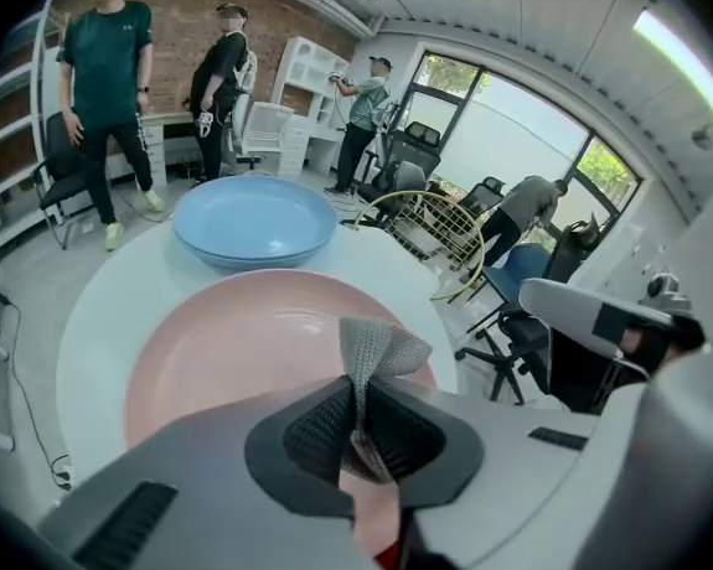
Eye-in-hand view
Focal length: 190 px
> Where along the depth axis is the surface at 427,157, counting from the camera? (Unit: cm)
Around 146.8 cm
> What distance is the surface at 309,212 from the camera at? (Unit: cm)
Around 33.0 cm
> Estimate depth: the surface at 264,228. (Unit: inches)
Around 10.9 in
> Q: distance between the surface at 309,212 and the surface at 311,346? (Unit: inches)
Around 9.8 in
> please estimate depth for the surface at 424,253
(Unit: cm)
Around 102.3 cm
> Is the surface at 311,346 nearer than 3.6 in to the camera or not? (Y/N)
N
